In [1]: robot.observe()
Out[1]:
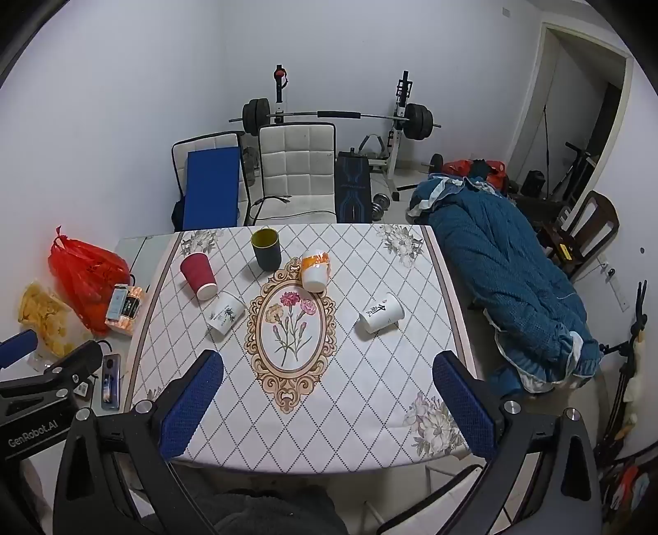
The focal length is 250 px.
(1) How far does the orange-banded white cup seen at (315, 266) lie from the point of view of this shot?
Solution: 62.4 cm.
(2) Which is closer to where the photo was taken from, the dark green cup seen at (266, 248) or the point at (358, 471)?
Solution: The point at (358, 471).
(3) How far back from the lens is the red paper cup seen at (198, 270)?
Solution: 60.7 cm.
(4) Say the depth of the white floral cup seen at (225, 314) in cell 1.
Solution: 55.3 cm.
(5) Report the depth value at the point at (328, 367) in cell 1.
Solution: 54.5 cm.
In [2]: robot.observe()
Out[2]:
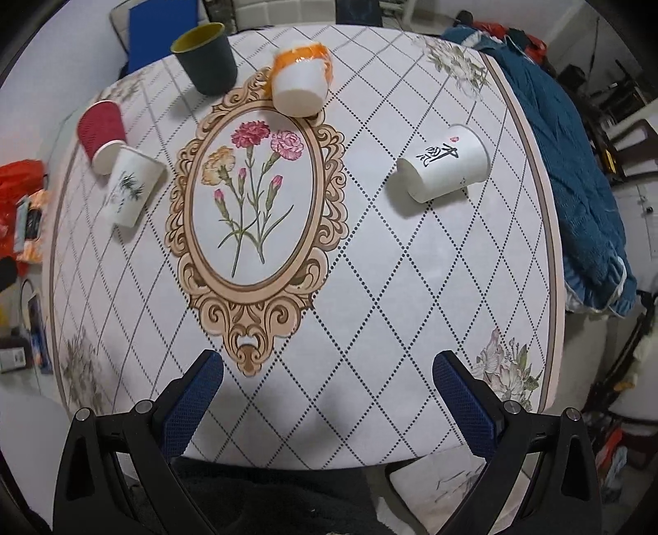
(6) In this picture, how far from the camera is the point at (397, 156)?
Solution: 27.1 cm.
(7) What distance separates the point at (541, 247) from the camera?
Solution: 27.0 cm.
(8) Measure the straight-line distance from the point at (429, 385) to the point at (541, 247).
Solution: 25.7 cm.
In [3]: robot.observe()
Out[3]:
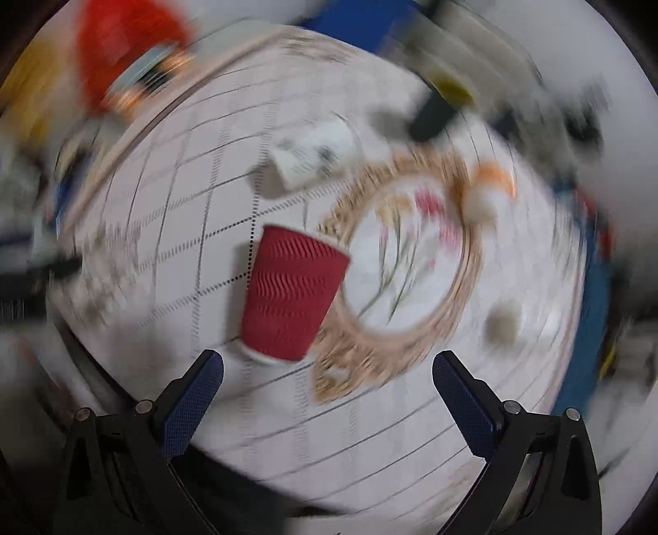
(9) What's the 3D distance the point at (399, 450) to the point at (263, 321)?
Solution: 24.4 cm.
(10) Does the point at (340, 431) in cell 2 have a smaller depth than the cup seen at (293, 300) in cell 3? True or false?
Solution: False.
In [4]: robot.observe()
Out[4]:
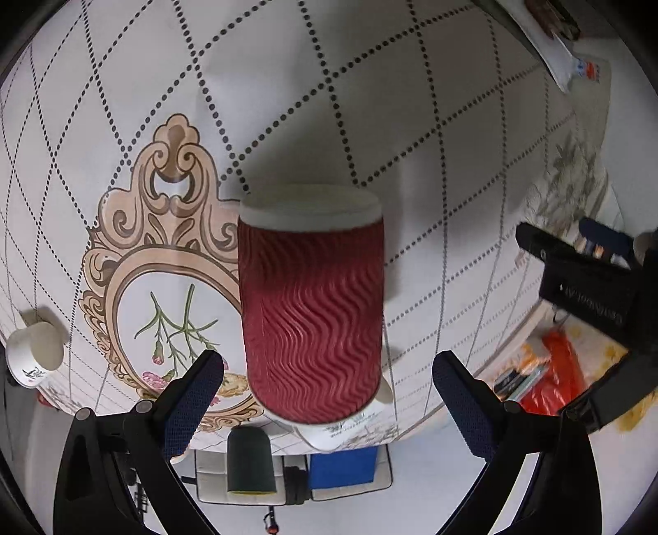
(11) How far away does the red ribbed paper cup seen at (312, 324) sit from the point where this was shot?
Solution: 9.9 cm.
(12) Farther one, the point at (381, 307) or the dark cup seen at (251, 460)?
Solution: The dark cup seen at (251, 460).
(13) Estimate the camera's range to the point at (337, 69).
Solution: 9.4 cm.
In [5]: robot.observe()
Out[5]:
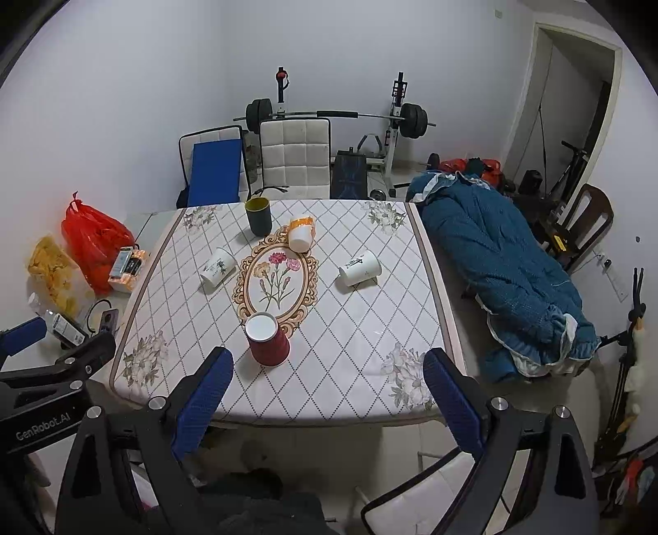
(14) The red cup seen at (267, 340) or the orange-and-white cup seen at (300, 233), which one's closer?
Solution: The red cup.
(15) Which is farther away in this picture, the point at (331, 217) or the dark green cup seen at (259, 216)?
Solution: The point at (331, 217).
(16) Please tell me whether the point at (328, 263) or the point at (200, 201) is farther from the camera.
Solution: The point at (200, 201).
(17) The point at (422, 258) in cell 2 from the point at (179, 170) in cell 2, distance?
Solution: 31.7 cm.
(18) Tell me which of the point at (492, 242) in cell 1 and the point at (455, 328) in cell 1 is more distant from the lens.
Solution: The point at (492, 242) in cell 1.
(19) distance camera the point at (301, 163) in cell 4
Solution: 12.4 cm.
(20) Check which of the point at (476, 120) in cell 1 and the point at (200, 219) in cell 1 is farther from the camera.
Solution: The point at (476, 120) in cell 1.
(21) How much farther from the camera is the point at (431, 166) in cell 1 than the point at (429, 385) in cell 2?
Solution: 211.1 cm.
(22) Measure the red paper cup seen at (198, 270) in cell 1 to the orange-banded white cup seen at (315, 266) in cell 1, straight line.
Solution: 30.7 cm.
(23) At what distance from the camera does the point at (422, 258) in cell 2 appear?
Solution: 26.5 cm.
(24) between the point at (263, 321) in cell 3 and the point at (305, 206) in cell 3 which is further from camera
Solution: The point at (305, 206) in cell 3.
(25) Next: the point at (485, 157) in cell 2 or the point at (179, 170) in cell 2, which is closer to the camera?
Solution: The point at (485, 157) in cell 2.
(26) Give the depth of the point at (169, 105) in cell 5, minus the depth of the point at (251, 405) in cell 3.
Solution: 72.0 cm.
